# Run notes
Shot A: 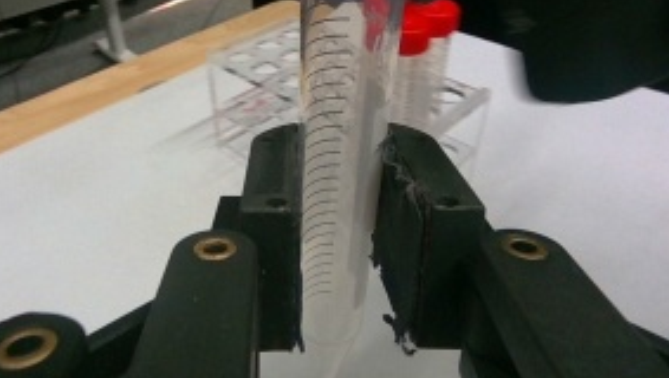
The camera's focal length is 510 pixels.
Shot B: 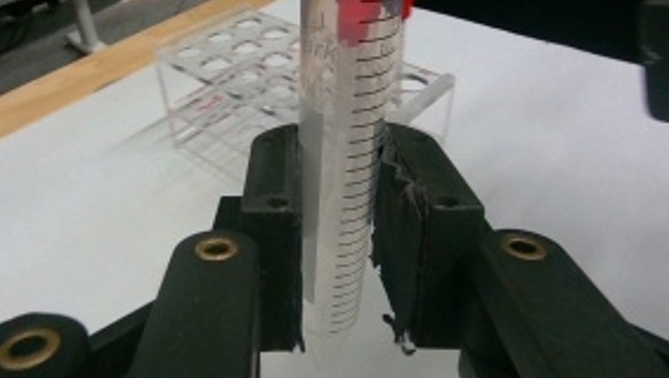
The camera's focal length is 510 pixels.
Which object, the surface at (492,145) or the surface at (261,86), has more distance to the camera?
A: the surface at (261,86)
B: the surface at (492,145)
B
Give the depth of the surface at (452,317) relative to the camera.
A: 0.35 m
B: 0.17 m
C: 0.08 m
C
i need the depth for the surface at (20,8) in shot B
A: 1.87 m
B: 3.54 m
A
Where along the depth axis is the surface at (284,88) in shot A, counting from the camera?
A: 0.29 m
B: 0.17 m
A
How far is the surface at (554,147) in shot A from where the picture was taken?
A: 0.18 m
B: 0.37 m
B
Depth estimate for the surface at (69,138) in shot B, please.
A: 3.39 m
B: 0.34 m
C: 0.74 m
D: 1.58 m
B
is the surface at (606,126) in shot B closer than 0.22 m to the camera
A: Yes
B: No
B
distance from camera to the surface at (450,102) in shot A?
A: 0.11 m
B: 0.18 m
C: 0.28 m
C
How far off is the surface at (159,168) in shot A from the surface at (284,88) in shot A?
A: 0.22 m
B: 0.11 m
B
